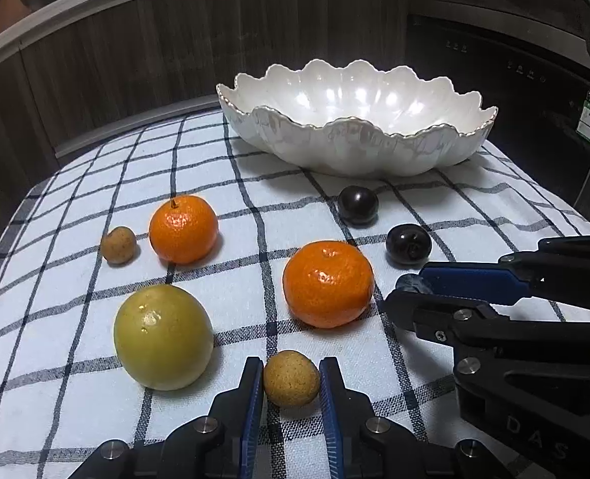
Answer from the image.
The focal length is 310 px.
Query: i need the depth for pixel (107, 209)
Result: 25.3 cm
Query: What distance separates pixel (433, 362) from the camera?
Result: 13.3 cm
Query: Check the photo: how much farther is pixel (218, 367) than pixel (475, 363)?
Result: 6.7 cm
